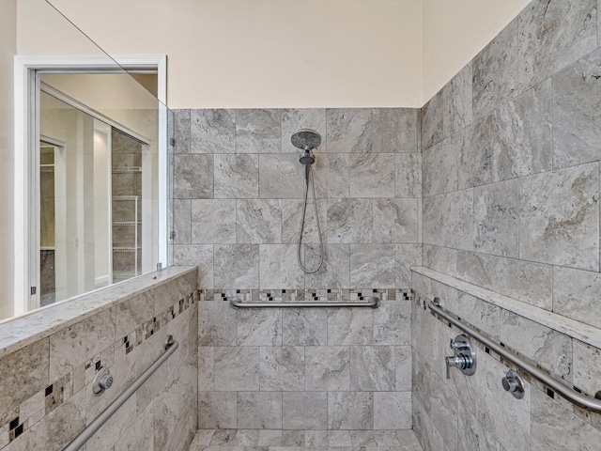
- How far does the camera sit from the marble-look tile near column 562, row 217?
- Depth: 1.18 meters.
- At what distance from the camera does the flexible metal shower hose appear?
- Maybe 2.16 meters.
- Depth-wise, which is further back, the spot at column 40, row 379 or the spot at column 348, row 102?
- The spot at column 348, row 102 is farther.
- What distance is there between the marble-look tile near column 562, row 217 and the spot at column 348, row 102?
- Looks like 1.39 meters.
- What depth does the camera see the chrome grab bar near column 240, row 303 at?
- Around 2.14 meters.
- depth check: the spot at column 257, row 379 beyond the spot at column 584, row 269?
- yep
